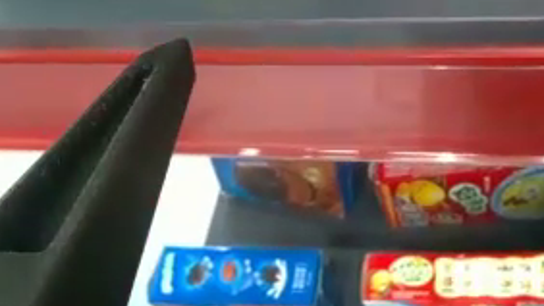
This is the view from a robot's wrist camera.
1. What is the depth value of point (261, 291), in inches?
19.2 in.
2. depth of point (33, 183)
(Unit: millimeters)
97 mm.
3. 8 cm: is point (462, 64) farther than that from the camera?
Yes.
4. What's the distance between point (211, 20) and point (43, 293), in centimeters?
14.7 cm.
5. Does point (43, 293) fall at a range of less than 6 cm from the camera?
No.
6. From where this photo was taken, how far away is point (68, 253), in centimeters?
8.7 cm.
